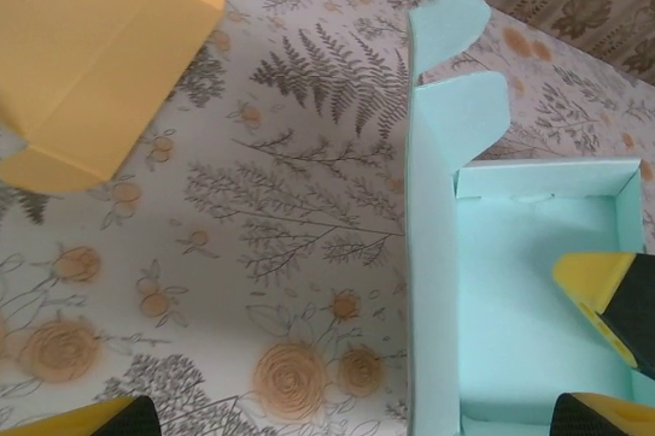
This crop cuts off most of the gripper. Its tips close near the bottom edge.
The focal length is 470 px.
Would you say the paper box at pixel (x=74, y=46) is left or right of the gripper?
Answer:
left
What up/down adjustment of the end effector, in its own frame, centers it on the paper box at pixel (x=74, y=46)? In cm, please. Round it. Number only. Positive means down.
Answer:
-6
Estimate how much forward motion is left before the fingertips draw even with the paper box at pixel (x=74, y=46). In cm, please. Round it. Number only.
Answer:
20
